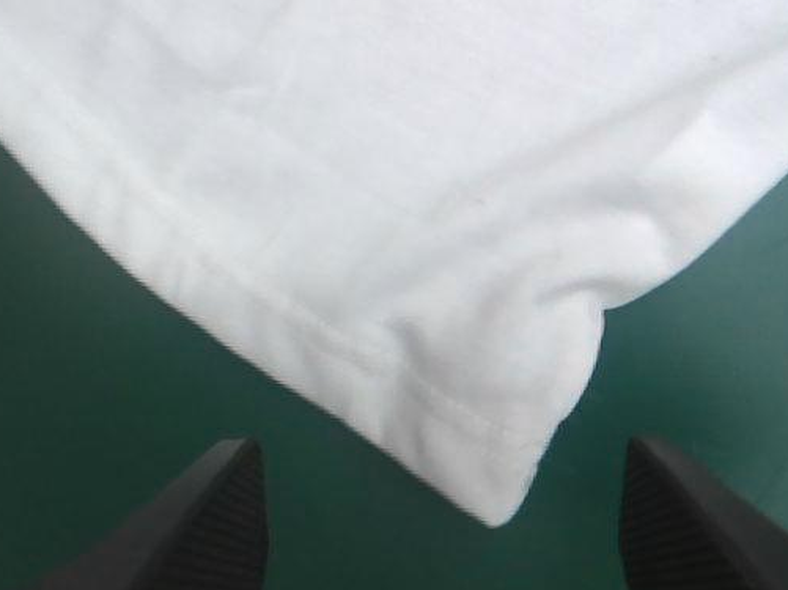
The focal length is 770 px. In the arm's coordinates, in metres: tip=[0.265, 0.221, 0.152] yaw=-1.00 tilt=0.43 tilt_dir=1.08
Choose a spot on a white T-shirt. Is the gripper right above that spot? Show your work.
White T-shirt: pixel (394, 169)
Spot straight below the gripper: (490, 431)
Error right in the picture ≈ -0.025 m
Error up in the picture ≈ 0.061 m
Picture right, in the arm's axes = (cos(yaw), sin(yaw)) = (cos(-1.00), sin(-1.00)) = (0.540, -0.841)
Picture up, in the arm's axes = (-sin(yaw), cos(yaw)) = (0.841, 0.540)
Move = error right × picture right + error up × picture up = -0.025 × (0.540, -0.841) + 0.061 × (0.841, 0.540) = (0.038, 0.054) m
Target = tip + move = (0.265, 0.221) + (0.038, 0.054) = (0.303, 0.275) m
Distance to move = √(0.038² + 0.054²) = 0.066 m
Lined up (within 0.02 m)? 0.066 ≥ 0.02, so no
